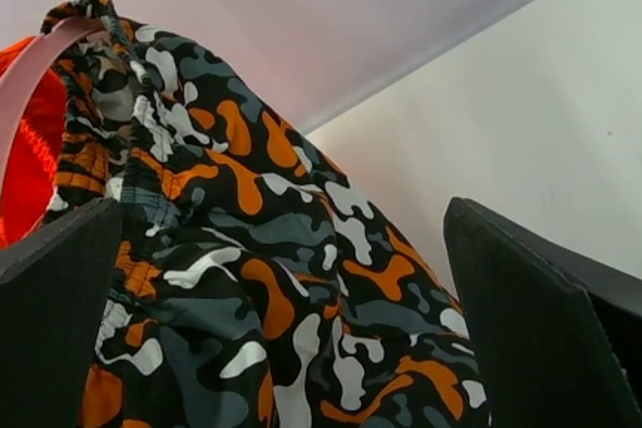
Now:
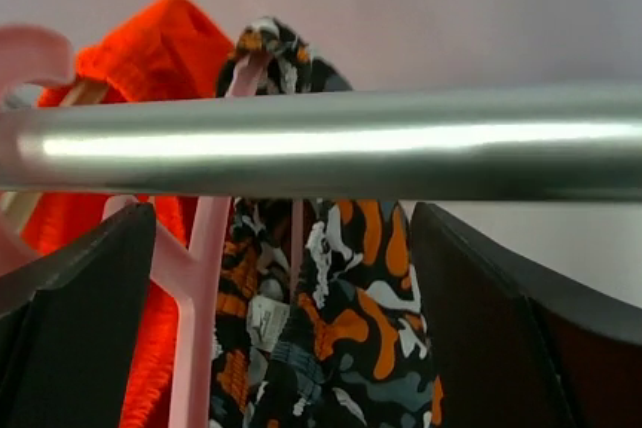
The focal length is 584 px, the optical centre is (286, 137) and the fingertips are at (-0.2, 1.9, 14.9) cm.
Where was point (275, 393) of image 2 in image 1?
[124, 223]
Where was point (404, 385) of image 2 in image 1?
[291, 224]
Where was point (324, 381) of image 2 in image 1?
[181, 214]
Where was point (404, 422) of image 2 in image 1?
[301, 254]
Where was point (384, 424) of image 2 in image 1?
[277, 257]
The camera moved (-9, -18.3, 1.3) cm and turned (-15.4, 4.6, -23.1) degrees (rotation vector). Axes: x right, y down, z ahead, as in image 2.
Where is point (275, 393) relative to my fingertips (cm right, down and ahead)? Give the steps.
Match in image 1: (124, 223)
Lens distortion: small
Without the rotation = (124, 223) rotated by (15.4, -4.6, 23.1) degrees = (81, -14)
Parallax in y = -14 - 393 = -407 px
Pixels from centre = -14 - 137 = -151 px
Depth = (focal length * move down - pixels from centre * move ahead) / parallax = (584 * (-18.3) - (-151) * 1.3) / (-407) = (-10687.2 - (-196.3)) / (-407) = -10490.9 / (-407) = 25.8 cm
Right of the camera = (x - centre x) * depth / focal length = (275 - 286) * 25.8 / 584 = -0.5 cm
Down from the camera = (y - centre y) * depth / focal length = (393 - 137) * 25.8 / 584 = 11.3 cm
Offset = (right, down, depth) - fingertips = (-0.5, 11.3, 25.8) - (-0.2, 1.9, 14.9) = (-0.3, 9.4, 10.9) cm
If I closed now, would that point be between the fingertips? no
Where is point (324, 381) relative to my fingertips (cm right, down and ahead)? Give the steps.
Match in image 1: (181, 214)
Lens distortion: small
Without the rotation = (181, 214) rotated by (15.4, -4.6, 23.1) degrees = (141, 2)
Parallax in y = 2 - 381 = -379 px
Pixels from centre = 2 - 137 = -135 px
Depth = (focal length * move down - pixels from centre * move ahead) / parallax = (584 * (-18.3) - (-135) * 1.3) / (-379) = (-10687.2 - (-175.5)) / (-379) = -10511.7 / (-379) = 27.7 cm
Right of the camera = (x - centre x) * depth / focal length = (324 - 286) * 27.7 / 584 = 1.8 cm
Down from the camera = (y - centre y) * depth / focal length = (381 - 137) * 27.7 / 584 = 11.6 cm
Offset = (right, down, depth) - fingertips = (1.8, 11.6, 27.7) - (-0.2, 1.9, 14.9) = (2.0, 9.7, 12.8) cm
If I closed now, would that point be between the fingertips? no
